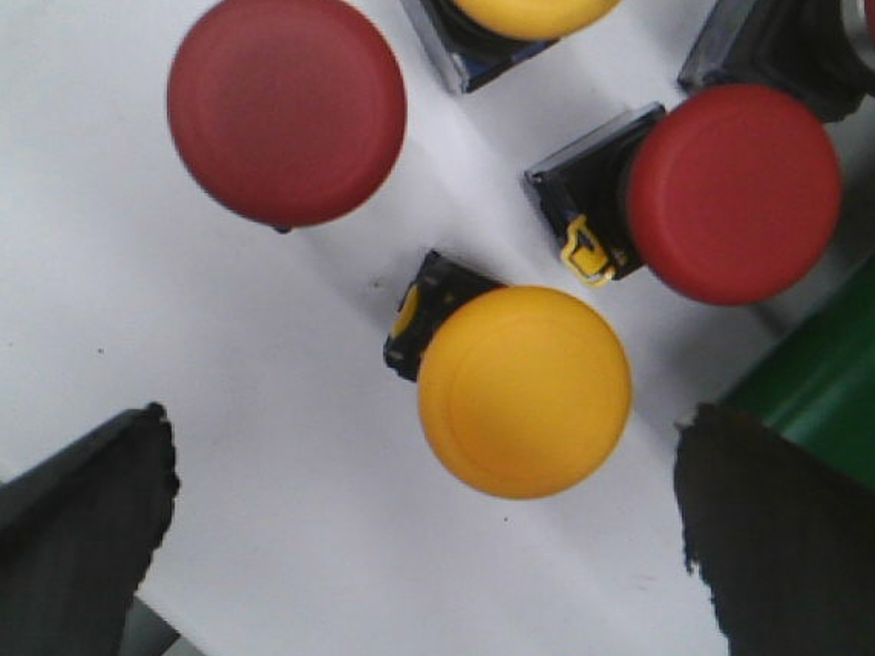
The real-world distance between the yellow button seen at 523,373 and the red button seen at 287,91 is approximately 61 mm.
The red button seen at 287,91 has a width of 38 mm.
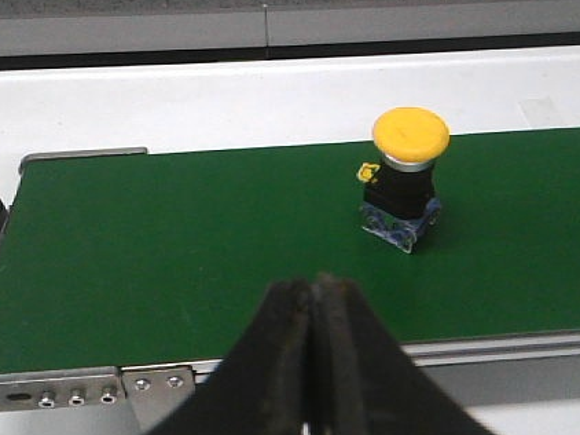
The real-world distance between the green conveyor belt seen at 140,259 and the yellow button seen at 407,132 is approximately 160 mm.
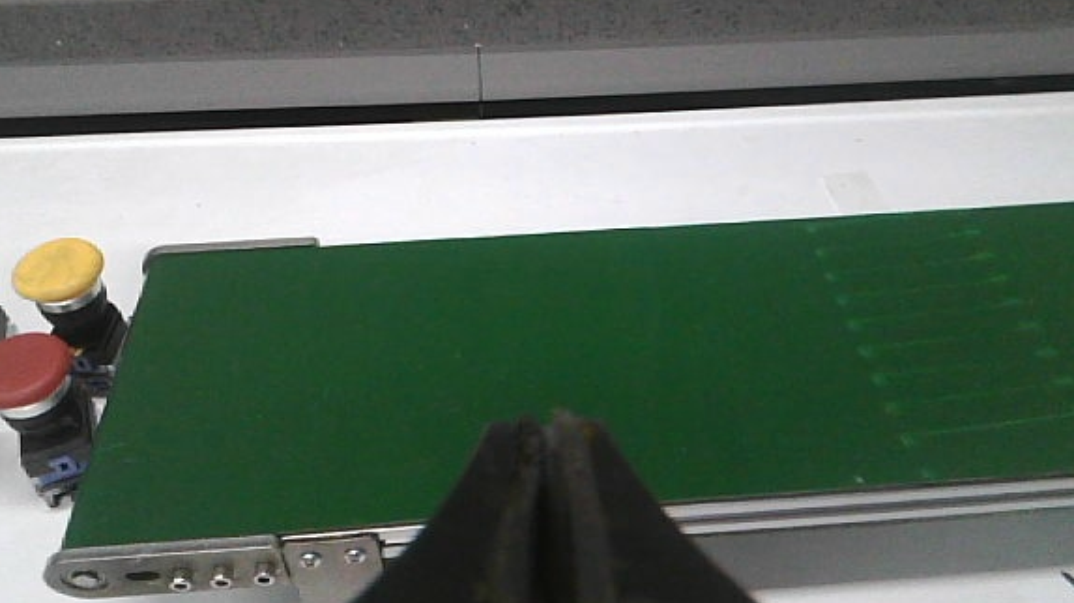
The real-world distance between the red button seen at 21,369 and the yellow button seen at 62,266 is approximately 60 mm.
